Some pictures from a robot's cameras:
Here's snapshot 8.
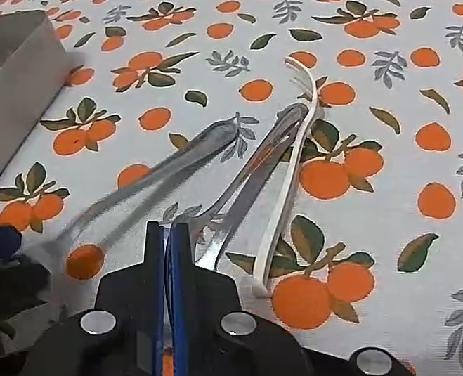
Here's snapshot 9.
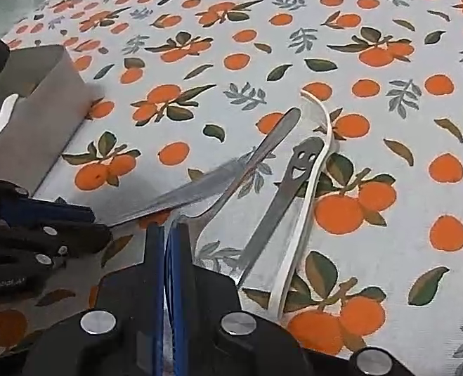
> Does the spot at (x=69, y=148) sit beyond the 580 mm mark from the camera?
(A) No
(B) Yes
A
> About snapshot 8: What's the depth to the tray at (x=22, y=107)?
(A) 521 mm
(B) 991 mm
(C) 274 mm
C
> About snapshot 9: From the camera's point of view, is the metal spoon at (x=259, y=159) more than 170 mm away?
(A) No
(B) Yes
B
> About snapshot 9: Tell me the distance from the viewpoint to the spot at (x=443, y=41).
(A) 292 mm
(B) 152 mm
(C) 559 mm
A
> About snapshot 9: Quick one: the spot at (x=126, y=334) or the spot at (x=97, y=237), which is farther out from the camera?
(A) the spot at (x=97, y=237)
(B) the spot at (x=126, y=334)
A
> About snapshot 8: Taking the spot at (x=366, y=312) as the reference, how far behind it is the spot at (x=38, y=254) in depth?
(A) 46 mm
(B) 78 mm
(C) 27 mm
A
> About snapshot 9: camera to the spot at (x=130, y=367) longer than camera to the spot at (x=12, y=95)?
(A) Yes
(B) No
B
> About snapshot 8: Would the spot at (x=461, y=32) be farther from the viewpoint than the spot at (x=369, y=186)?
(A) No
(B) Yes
B
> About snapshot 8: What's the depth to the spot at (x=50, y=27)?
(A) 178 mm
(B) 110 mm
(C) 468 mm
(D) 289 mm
D
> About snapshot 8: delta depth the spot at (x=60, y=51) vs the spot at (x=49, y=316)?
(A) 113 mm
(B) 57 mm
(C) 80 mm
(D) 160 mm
A
